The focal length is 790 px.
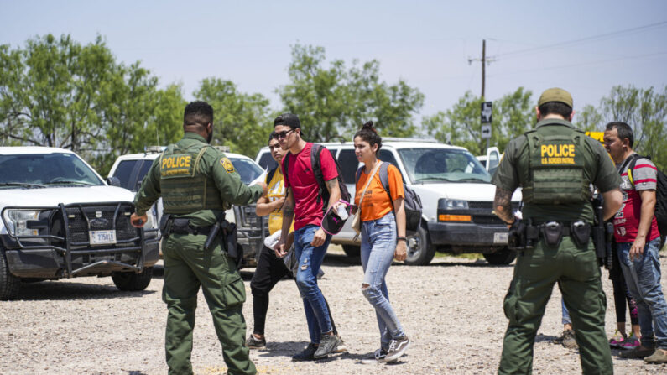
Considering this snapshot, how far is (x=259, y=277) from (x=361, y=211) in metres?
1.07

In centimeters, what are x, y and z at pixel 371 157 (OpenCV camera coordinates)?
(31, -25, 652)

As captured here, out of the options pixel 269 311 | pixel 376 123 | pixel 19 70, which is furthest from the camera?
pixel 376 123

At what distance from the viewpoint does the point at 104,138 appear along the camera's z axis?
114 ft

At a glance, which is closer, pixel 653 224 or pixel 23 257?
pixel 653 224

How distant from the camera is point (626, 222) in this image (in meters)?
6.27

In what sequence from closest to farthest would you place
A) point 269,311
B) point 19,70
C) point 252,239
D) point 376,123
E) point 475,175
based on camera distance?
point 269,311 < point 252,239 < point 475,175 < point 19,70 < point 376,123

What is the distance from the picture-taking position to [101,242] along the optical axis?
32.6ft

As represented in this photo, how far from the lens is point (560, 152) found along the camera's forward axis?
4578 mm

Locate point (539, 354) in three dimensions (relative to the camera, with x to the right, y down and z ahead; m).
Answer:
(1.70, 1.38, 6.58)

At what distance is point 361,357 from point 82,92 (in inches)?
1168

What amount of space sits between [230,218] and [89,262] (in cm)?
249

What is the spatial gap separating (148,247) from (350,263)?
6.14 metres

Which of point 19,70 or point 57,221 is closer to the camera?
point 57,221

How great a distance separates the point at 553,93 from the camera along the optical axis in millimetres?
4754

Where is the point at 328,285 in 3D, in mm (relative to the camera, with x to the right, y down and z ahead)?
(-73, 1423, 11500)

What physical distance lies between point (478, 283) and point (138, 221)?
7.00 meters

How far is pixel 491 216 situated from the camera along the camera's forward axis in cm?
1371

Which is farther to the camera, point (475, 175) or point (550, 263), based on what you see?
point (475, 175)

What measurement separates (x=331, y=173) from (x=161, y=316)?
3.51 m

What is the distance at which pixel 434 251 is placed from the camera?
14.1m

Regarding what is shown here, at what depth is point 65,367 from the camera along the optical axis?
6332 mm

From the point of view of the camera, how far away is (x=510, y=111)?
205 ft
